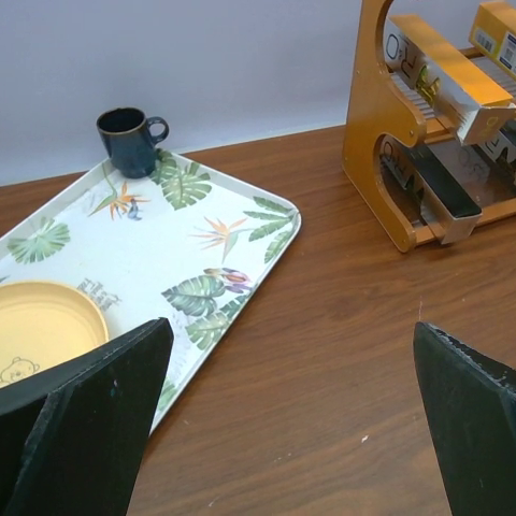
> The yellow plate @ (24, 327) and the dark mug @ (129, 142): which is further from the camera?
the dark mug
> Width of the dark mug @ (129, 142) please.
79mm
